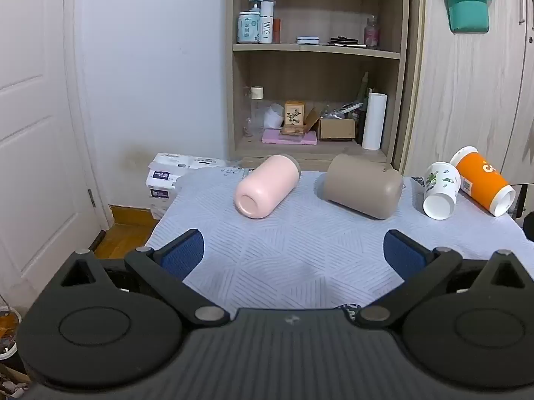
Imagine wiping the image blank with a sideways stroke beginning at the left border. Does the taupe cup at (362, 185) vanish ahead of the centre point?
no
If every pixel's x is replaced by image width minus x, does the white printed paper cup at (441, 191) then sit to the left or right of the pink cup at (267, 185)?
left
Would moving the orange paper cup at (483, 185) rightward in the camera view bring it horizontally closer to the pink cup at (267, 185)?
no
If I'm facing the camera, should I look to my right or left of the taupe cup at (362, 185) to find the orange paper cup at (483, 185)?
left
